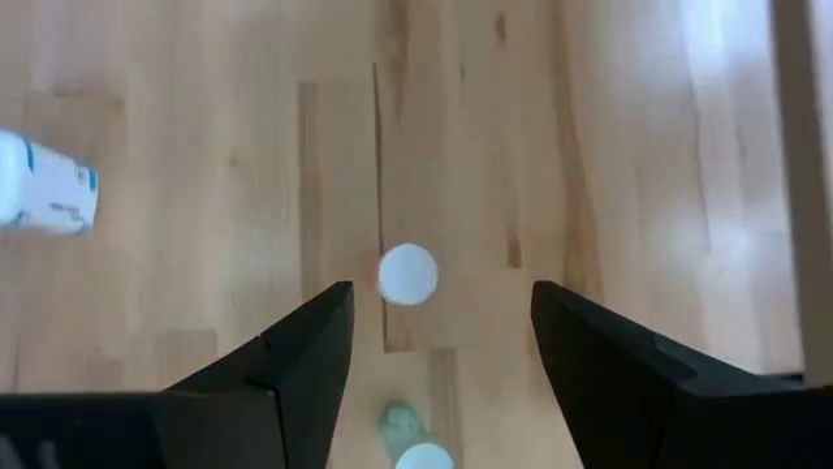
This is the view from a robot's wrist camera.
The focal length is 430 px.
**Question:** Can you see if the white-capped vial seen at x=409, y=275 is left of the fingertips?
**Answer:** yes

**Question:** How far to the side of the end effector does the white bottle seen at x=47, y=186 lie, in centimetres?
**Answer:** For the white bottle seen at x=47, y=186: 16.1 centimetres left.

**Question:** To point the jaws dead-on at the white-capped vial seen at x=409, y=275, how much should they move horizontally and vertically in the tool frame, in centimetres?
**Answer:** The in-plane displacement from the gripper axis to the white-capped vial seen at x=409, y=275 amounts to 1.2 centimetres left and 2.5 centimetres down.

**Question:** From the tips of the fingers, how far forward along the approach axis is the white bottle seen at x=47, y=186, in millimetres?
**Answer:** 73 millimetres.

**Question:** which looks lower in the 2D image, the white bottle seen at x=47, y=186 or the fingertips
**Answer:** In the 2D image, the fingertips appear lower than the white bottle seen at x=47, y=186.

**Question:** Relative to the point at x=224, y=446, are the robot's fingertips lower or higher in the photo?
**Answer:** The robot's fingertips are higher in the photo.

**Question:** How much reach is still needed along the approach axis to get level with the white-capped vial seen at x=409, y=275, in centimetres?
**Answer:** 6.9 centimetres or so.

